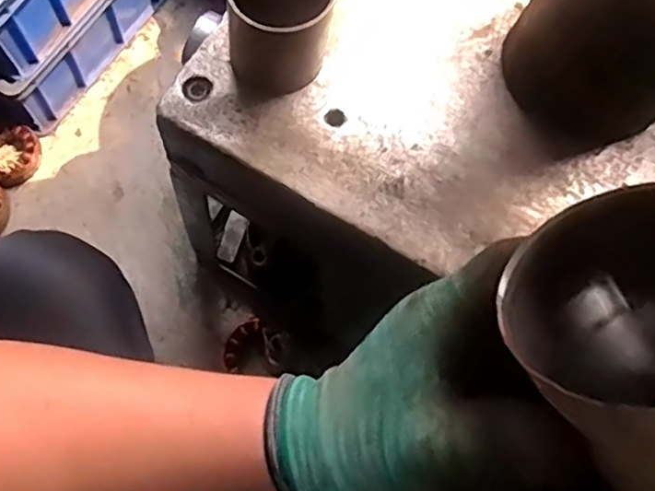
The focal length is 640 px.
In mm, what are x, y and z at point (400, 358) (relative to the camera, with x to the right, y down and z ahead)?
(27, 45, 289)

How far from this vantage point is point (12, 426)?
307mm

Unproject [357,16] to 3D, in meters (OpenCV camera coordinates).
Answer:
(0.022, -0.177, 0.482)

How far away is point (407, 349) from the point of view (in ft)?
0.950

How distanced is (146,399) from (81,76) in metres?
0.694

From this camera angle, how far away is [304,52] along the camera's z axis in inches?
16.07

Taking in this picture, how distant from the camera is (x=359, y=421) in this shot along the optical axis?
28.7cm

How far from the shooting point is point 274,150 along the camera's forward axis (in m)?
0.444

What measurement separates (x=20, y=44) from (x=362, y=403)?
0.646 meters

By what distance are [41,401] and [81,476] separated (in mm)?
41

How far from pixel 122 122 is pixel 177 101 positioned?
49.1cm

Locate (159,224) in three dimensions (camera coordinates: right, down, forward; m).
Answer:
(-0.233, -0.030, 0.860)

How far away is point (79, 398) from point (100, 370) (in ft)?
0.056

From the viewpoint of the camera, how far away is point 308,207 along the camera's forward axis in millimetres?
829

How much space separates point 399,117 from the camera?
46.1 cm

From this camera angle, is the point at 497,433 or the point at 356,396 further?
the point at 356,396

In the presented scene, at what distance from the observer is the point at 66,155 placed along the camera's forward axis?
87.5cm

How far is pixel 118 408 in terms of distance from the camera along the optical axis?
1.046ft
